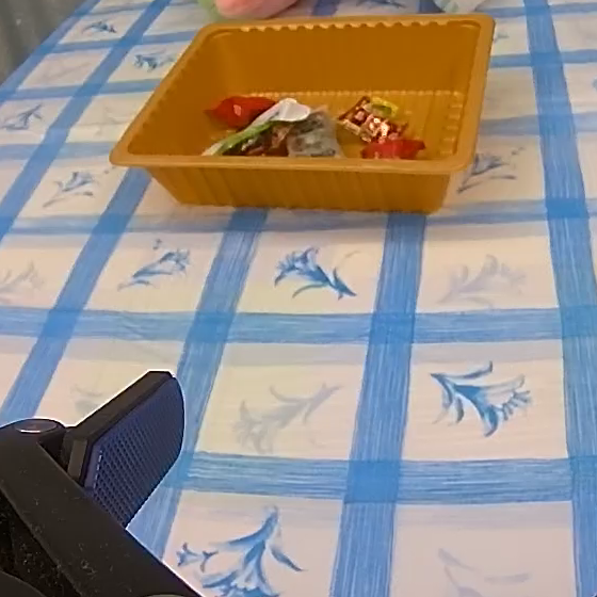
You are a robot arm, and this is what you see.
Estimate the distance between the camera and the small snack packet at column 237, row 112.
66.6cm
